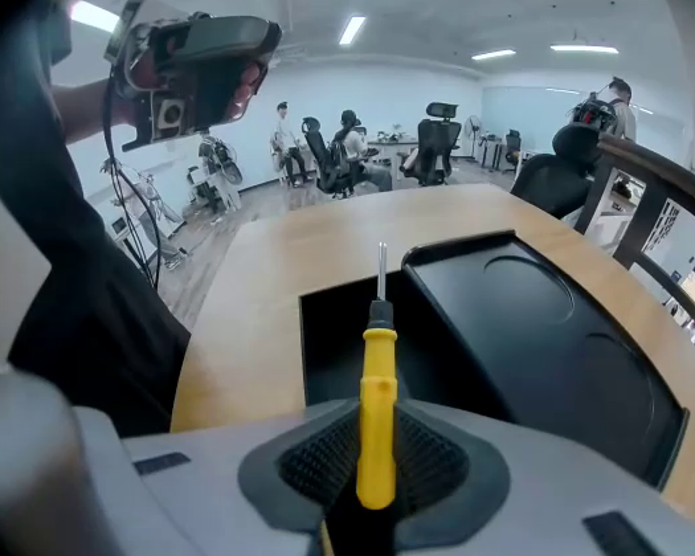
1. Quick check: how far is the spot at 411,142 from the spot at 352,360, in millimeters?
2716 mm.
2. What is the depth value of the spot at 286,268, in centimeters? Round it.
33 cm.
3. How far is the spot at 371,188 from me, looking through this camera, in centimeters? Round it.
299 cm.
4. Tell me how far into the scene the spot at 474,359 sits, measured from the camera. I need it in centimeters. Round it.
10 cm.
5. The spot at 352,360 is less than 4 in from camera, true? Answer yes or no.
No.
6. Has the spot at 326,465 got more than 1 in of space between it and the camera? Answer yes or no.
Yes.
